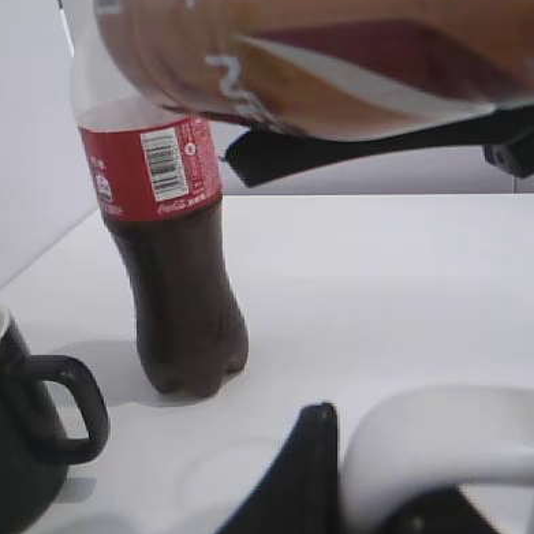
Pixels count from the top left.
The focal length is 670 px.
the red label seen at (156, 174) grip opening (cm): 5.8
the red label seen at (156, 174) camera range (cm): 30.9
